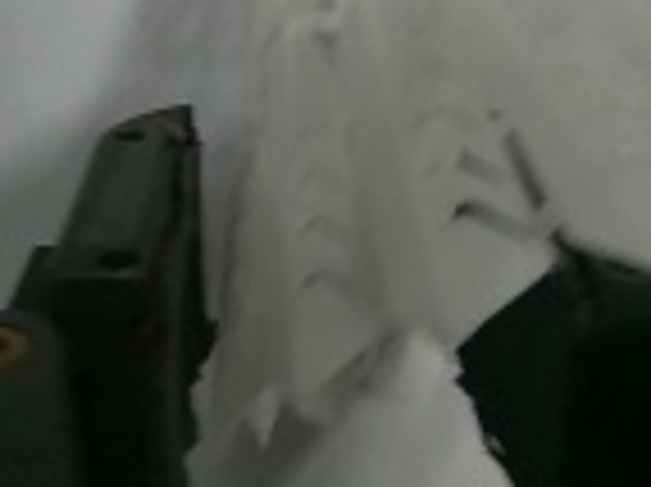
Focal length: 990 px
**Looking at this photo, what's the depth of pixel (88, 384)? Roughly is fine. Answer in a sentence.**
The distance from the camera to pixel (88, 384) comes out to 3 inches.

**How far away does pixel (425, 425) sit from the point where this was shot? Roughly is fine. Answer in a sentence.**
The image puts pixel (425, 425) at a depth of 5 inches.

**Measure how far pixel (239, 421) and pixel (466, 20) are from each other. Roughly is fine. Answer in a sentence.**
The distance of pixel (239, 421) from pixel (466, 20) is about 2 inches.

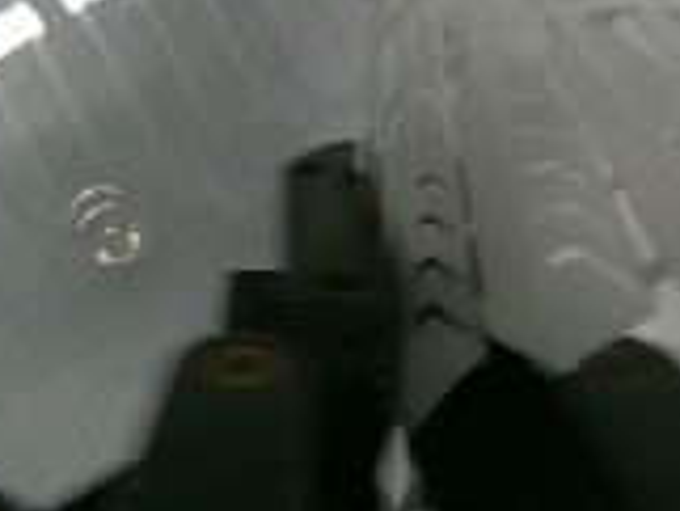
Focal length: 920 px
**Looking at this photo, what's the depth of the white feathered shuttlecock near (580, 107)? Roughly is fine. Answer in a sentence.**
The distance from the camera to the white feathered shuttlecock near (580, 107) comes out to 3 inches.

**How far away does pixel (563, 2) sit from the point where this was shot? Roughly is fine. Answer in a sentence.**
The image puts pixel (563, 2) at a depth of 3 inches.

**Measure how far the white feathered shuttlecock near (580, 107) and pixel (166, 458) are from each other. Roughly is fine. Answer in a sentence.**
The distance of the white feathered shuttlecock near (580, 107) from pixel (166, 458) is about 2 inches.

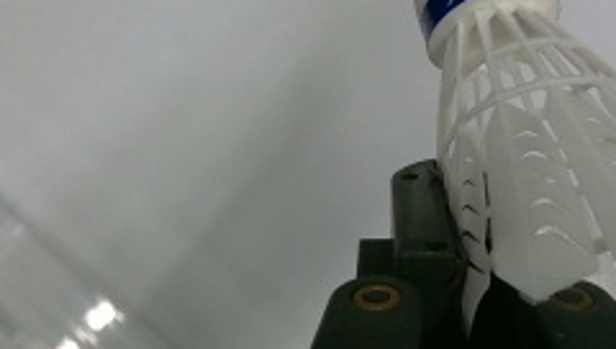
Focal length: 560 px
**Looking at this photo, what's the depth of the white shuttlecock near (560, 162)? Roughly is fine. Answer in a sentence.**
The distance from the camera to the white shuttlecock near (560, 162) comes out to 3 inches.

**How far away does pixel (96, 62) sit from the point where this was shot? Roughly is fine. Answer in a sentence.**
The image puts pixel (96, 62) at a depth of 11 inches.

**Measure how far the white shuttlecock near (560, 162) and pixel (96, 62) are from each other. Roughly is fine. Answer in a sentence.**
The distance of the white shuttlecock near (560, 162) from pixel (96, 62) is about 10 inches.

